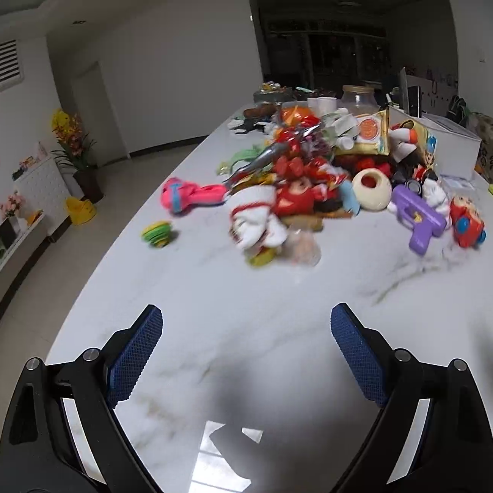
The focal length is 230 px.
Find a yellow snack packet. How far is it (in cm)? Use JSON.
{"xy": [368, 133], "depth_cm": 30.6}
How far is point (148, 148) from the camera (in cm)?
328.0
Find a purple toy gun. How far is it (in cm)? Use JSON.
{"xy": [421, 220], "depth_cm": 23.8}
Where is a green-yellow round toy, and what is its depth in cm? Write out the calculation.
Position in the image: (157, 233)
Opposite edges: (144, 241), (173, 228)
Size in the image = sqrt((173 - 144)^2 + (241 - 228)^2) = 32 px
Physical size: about 4.4 cm
Distance = focal length * physical size / size in the image = 230 * 4.4 / 32 = 31.6 cm
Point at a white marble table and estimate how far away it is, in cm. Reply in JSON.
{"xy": [246, 303], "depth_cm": 22.4}
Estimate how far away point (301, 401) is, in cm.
14.6
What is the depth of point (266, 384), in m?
0.162
